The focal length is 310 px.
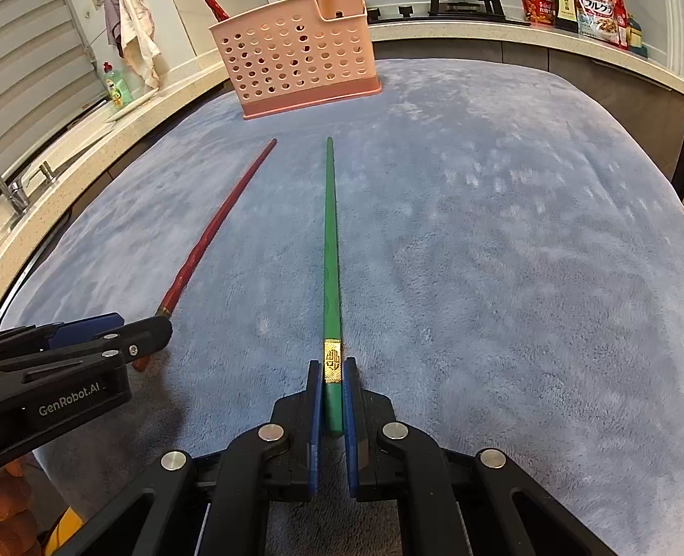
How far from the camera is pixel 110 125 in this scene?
653 mm

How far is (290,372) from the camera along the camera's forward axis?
12.9 cm

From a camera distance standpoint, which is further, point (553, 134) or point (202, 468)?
point (553, 134)

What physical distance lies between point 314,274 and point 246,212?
0.087m

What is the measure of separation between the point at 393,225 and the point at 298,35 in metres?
0.282

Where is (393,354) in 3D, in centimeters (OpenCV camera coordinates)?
(2.1, 3.1, 12.6)

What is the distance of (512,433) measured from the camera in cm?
9.3

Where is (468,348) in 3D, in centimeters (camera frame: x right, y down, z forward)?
(5.2, 2.8, 11.9)

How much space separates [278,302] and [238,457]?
0.317ft

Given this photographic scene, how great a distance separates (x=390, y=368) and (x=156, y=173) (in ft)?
1.193

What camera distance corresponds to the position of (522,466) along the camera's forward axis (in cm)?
8.4

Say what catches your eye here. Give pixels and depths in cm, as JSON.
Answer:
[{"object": "green chopstick", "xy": [332, 256], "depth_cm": 16.5}]

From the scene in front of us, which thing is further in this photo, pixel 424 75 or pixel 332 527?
pixel 424 75

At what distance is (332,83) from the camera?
33.1 cm

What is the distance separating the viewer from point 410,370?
11.9 cm

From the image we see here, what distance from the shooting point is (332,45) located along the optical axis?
0.291 meters

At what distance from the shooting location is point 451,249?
0.154 metres

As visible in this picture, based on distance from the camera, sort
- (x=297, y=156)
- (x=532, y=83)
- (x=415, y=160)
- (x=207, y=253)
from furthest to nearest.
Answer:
1. (x=532, y=83)
2. (x=297, y=156)
3. (x=415, y=160)
4. (x=207, y=253)
